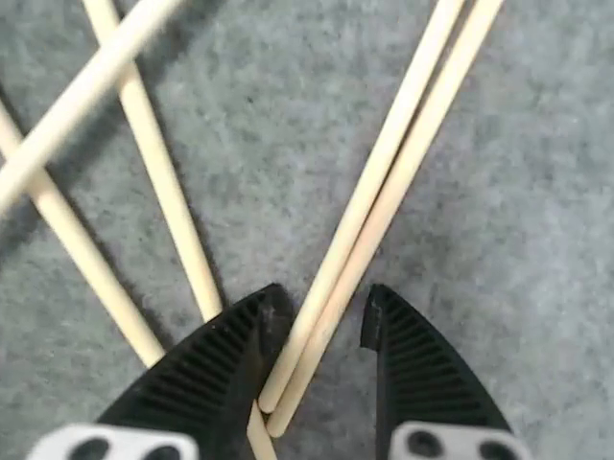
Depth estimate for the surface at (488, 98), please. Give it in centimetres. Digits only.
11.3
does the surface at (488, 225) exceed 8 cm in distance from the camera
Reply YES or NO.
YES.
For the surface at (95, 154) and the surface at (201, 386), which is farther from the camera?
surface at (95, 154)
